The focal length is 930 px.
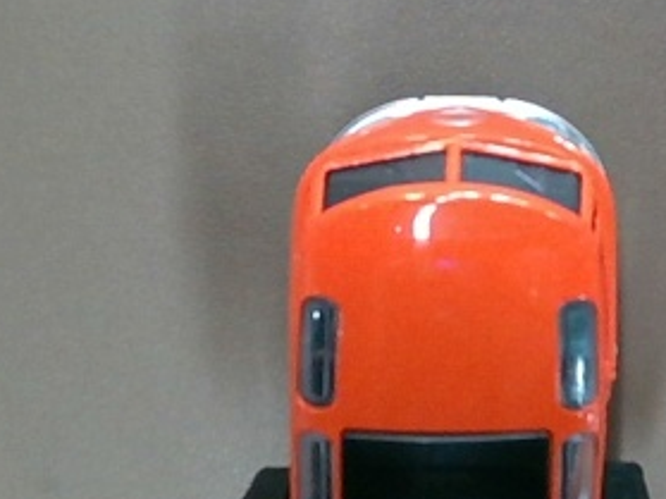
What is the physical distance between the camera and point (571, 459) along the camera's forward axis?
0.382 ft

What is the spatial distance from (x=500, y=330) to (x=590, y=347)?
0.042 feet

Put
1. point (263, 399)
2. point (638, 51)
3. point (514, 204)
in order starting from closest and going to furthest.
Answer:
point (514, 204) → point (638, 51) → point (263, 399)

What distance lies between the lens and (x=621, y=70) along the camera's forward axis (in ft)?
0.531

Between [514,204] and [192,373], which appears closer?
[514,204]

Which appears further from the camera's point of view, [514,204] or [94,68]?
[94,68]

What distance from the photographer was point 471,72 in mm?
167

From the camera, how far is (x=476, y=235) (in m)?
0.114

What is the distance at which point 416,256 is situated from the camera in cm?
11.5

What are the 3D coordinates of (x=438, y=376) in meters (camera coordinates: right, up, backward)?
(0.013, -0.015, -0.115)

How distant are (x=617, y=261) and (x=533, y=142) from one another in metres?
0.053

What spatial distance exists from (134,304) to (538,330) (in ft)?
0.304

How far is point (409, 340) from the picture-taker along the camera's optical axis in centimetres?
11.6

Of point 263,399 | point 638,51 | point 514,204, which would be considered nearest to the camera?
point 514,204

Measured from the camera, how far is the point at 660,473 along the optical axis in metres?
0.171

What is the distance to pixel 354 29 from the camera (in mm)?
169

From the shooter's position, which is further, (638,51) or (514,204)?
(638,51)

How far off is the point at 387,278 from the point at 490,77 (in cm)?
6.5

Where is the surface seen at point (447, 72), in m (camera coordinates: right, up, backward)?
(0.021, 0.032, -0.167)

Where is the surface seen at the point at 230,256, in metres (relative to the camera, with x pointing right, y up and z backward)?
(-0.018, -0.001, -0.179)

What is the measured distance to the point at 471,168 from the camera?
0.380ft
